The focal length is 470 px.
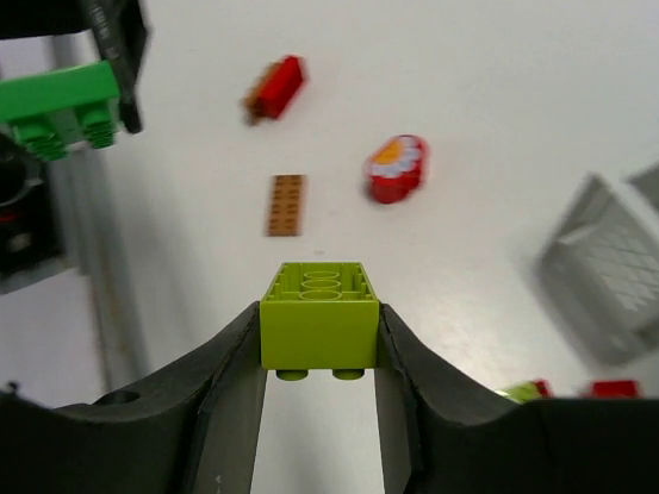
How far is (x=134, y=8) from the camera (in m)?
0.196

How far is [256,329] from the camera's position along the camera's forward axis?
0.407 feet

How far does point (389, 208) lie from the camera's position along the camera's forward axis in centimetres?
44.1

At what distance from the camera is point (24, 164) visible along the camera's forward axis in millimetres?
486

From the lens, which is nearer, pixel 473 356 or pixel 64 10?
pixel 64 10

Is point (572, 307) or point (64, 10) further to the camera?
point (572, 307)

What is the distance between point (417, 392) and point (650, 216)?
253mm

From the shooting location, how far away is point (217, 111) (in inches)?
20.90

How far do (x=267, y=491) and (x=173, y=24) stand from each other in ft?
1.846

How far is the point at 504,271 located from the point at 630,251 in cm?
11.2

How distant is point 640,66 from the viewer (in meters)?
0.471

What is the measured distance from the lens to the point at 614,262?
12.54 inches

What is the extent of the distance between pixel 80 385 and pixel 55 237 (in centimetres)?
15.8

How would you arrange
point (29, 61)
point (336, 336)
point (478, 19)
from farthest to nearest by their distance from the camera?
1. point (29, 61)
2. point (478, 19)
3. point (336, 336)

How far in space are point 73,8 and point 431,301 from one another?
0.311m

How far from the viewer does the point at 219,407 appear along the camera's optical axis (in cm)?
8.3

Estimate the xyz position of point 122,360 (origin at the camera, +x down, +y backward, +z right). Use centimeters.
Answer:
(10.1, -41.5, -18.4)

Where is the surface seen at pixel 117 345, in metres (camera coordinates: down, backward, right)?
(0.090, -0.423, -0.192)

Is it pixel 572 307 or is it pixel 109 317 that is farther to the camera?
pixel 109 317

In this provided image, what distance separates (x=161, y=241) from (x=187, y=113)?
162 millimetres

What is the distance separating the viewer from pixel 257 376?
0.122m

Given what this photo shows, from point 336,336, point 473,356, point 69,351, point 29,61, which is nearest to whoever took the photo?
point 336,336

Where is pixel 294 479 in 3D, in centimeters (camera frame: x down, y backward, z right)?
(17.6, -34.7, -2.6)
